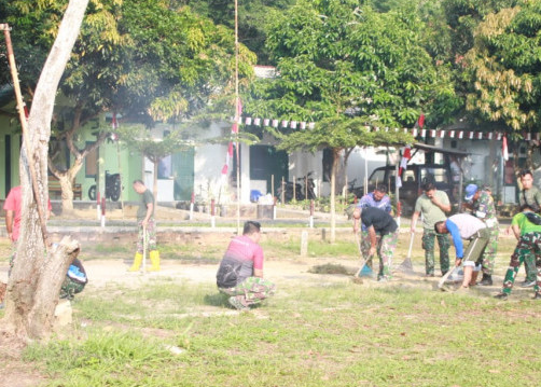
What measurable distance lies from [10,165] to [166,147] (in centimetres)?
1141

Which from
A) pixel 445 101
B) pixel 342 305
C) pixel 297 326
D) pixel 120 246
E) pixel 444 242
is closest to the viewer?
pixel 297 326

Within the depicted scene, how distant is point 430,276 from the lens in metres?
13.9

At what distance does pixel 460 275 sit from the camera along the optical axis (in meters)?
13.8

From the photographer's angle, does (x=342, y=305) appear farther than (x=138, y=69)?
No

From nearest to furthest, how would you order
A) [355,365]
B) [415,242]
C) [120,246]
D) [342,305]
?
[355,365], [342,305], [120,246], [415,242]

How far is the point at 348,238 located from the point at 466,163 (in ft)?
44.3

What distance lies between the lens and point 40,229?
7.79m

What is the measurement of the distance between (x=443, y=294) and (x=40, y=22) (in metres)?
14.1

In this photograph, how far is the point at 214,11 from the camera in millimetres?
37748

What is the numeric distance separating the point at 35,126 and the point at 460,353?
467 cm

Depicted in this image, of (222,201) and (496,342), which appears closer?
(496,342)

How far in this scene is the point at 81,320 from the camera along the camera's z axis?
896cm

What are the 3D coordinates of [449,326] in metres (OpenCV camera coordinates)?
(2.05, 1.51, 9.35)

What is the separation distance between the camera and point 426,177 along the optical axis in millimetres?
26764

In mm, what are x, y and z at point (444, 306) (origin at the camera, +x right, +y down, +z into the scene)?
(2276, 1480, 10704)

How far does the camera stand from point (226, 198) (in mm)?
28774

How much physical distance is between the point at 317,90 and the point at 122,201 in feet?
25.7

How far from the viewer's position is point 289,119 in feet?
90.7

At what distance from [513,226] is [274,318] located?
403cm

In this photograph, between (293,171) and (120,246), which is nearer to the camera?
(120,246)

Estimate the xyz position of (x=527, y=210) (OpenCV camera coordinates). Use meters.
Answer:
(3.68, 0.25, 11.74)

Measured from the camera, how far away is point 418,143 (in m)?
26.4
